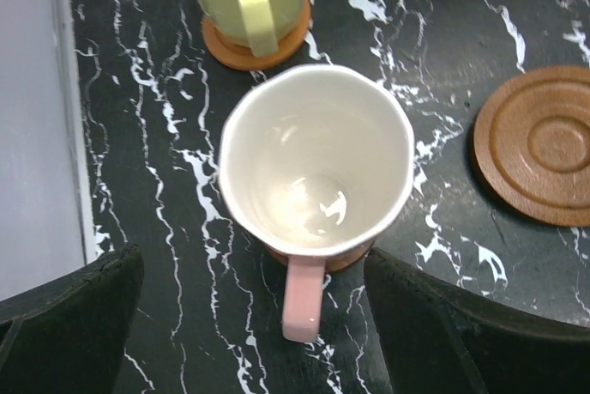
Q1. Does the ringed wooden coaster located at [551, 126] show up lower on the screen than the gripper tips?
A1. No.

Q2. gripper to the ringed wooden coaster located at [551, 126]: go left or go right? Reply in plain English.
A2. In the photo, the ringed wooden coaster located at [551, 126] is found to the right of the gripper.

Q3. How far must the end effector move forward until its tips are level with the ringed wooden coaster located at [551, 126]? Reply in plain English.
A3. Along where the gripper points, the separation between its tips and the ringed wooden coaster located at [551, 126] is 11.8 cm.

